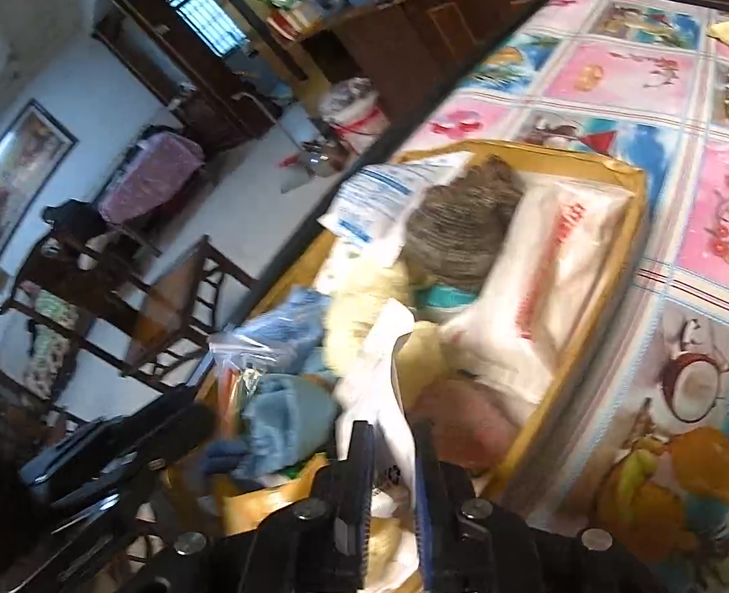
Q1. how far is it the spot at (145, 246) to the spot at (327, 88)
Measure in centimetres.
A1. about 246.1 cm

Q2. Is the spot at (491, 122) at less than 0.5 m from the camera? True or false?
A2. true

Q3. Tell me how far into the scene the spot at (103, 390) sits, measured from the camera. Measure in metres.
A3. about 2.456 m

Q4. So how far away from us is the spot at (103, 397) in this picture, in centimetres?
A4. about 240.1 cm

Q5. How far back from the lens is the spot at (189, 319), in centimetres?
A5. about 109.8 cm

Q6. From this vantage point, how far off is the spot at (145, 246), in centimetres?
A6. about 337.9 cm

